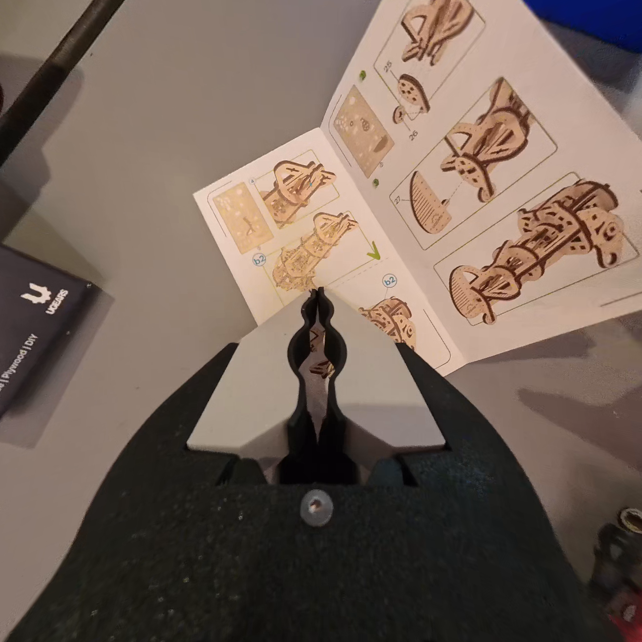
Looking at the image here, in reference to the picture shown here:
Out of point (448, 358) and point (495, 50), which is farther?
point (448, 358)

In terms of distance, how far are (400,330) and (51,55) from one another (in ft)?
0.993

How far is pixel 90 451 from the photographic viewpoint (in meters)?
0.150

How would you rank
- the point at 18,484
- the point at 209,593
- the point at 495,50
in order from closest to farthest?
1. the point at 209,593
2. the point at 495,50
3. the point at 18,484

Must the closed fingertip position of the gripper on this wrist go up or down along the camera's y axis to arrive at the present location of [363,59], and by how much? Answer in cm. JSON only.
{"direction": "up", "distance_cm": 11.6}

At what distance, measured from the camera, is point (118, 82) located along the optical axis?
182 millimetres

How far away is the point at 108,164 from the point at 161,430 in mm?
194

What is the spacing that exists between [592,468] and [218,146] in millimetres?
273

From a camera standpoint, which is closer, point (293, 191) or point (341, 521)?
point (341, 521)

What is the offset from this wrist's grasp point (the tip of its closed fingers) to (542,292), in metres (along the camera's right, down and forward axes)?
(0.088, 0.003, -0.045)

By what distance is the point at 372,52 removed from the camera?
12.9 cm

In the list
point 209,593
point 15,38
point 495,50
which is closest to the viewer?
point 209,593

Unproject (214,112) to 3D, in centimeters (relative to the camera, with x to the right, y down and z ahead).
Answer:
(-6.9, -13.5, 17.4)

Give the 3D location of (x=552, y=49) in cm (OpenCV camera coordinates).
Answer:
(7.2, -8.5, 8.4)

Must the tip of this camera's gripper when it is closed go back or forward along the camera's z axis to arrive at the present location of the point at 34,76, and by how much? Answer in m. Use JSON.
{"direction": "forward", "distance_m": 0.034}

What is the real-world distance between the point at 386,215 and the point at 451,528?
5.58 inches

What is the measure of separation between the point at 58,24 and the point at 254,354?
29.3 cm

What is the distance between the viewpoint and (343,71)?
0.172m

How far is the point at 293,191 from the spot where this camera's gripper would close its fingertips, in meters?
0.067

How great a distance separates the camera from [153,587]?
4.1cm

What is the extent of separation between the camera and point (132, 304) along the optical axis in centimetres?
16.0

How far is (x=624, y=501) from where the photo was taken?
0.130 metres

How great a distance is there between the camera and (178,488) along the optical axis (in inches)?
2.21

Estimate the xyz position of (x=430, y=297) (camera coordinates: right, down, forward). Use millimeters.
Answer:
(60, -13, 148)

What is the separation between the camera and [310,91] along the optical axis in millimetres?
172

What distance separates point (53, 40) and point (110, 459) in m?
0.287

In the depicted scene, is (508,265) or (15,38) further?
(15,38)
